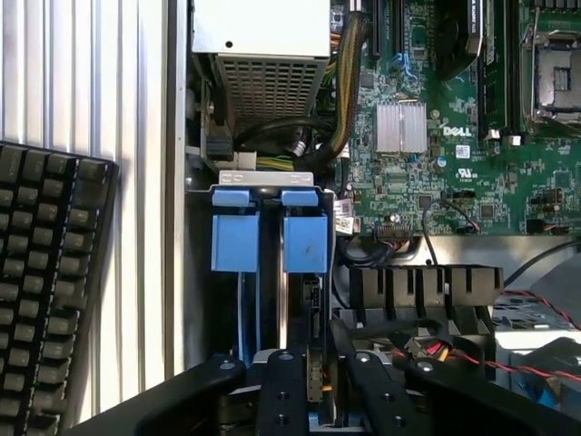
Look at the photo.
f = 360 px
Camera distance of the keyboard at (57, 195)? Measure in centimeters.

28.1 cm, roughly.

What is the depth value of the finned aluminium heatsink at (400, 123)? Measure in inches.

Close to 12.0 in.

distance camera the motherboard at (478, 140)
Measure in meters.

0.320 m, roughly.

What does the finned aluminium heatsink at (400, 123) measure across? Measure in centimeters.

4.6 cm wide.

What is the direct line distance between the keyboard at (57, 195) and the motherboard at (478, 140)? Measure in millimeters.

About 360 mm.

